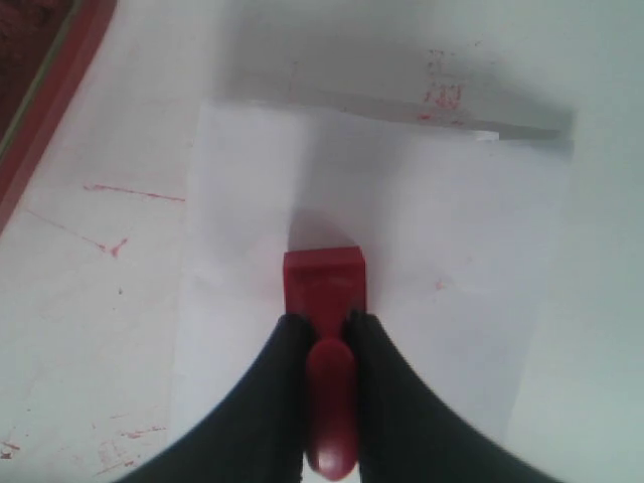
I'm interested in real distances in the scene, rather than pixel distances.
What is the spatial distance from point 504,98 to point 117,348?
0.481 ft

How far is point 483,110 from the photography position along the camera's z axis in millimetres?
152

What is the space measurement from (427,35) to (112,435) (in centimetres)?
16.4

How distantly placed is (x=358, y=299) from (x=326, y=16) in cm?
8.4

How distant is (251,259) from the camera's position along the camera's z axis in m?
0.159

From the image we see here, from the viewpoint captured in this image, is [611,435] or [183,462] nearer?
[183,462]

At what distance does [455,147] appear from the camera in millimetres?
154

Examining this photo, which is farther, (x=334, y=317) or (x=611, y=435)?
(x=611, y=435)

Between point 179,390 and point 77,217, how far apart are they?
2.57 inches

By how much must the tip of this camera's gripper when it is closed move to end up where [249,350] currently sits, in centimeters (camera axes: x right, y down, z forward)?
(-2.5, 1.2, 4.4)

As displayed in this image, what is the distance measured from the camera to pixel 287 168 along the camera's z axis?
0.507 feet

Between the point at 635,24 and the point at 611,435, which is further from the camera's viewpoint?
the point at 611,435

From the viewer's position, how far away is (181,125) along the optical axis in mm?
152

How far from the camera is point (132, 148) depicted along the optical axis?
15.3cm

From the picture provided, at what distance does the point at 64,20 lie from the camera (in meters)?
0.135

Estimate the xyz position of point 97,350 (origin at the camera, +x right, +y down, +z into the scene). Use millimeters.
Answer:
(-73, 43, 164)

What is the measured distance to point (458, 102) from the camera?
152 mm

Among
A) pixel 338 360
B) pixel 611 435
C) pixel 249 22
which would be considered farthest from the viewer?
pixel 611 435

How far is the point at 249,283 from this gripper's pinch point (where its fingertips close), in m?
0.049

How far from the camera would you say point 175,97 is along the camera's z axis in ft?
0.494

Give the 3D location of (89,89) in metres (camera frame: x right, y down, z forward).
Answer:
(-0.069, -0.039, 0.150)

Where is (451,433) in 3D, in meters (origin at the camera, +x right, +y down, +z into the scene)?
(0.019, 0.030, 0.071)

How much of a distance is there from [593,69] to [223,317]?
13.8cm

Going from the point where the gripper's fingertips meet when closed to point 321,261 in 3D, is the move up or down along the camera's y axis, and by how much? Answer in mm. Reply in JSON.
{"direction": "up", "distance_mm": 21}

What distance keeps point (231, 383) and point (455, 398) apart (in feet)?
0.246

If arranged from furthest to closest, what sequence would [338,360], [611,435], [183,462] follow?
[611,435]
[338,360]
[183,462]

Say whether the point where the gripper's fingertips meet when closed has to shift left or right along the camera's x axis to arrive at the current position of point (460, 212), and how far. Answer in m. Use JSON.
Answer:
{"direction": "right", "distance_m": 0.043}
